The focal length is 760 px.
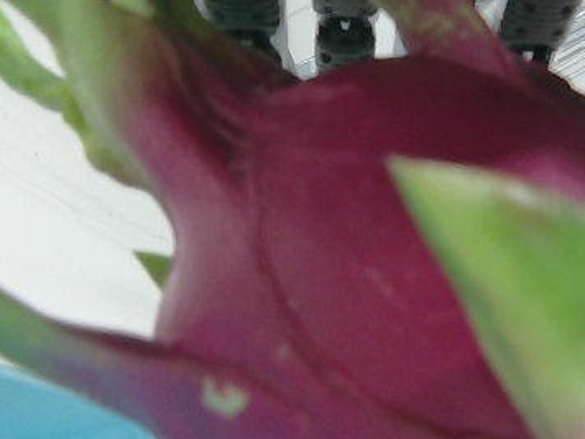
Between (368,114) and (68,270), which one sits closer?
(368,114)

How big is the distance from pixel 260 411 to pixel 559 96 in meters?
0.057

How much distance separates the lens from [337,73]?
10.6cm

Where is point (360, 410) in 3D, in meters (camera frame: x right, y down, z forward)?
(0.008, 0.024, 0.095)

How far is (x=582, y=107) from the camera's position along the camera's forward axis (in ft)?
0.327

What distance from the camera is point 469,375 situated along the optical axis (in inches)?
3.70

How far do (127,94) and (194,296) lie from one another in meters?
0.031

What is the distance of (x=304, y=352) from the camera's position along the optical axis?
0.096 m

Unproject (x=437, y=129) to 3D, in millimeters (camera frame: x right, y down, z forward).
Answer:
(19, -12, 96)

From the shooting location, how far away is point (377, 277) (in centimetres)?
9.6

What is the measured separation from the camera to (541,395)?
0.087 meters

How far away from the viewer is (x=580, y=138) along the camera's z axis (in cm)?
9.5

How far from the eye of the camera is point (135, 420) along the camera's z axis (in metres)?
0.107

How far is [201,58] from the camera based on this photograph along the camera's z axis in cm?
10.9

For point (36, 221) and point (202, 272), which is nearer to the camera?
point (202, 272)

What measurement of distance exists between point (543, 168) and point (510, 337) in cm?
2.1

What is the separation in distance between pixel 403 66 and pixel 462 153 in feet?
0.054

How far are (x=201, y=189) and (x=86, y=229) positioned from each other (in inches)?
20.73

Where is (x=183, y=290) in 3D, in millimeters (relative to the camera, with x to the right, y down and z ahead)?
(-15, 10, 105)

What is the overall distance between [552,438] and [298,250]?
3.8 centimetres

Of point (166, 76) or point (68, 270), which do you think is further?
point (68, 270)
